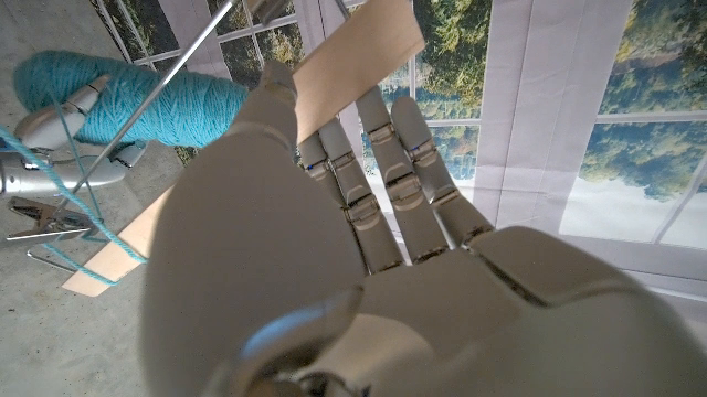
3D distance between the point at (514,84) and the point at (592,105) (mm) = 107
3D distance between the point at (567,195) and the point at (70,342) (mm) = 1314
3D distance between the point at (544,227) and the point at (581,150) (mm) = 147
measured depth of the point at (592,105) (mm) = 359
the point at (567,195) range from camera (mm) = 431
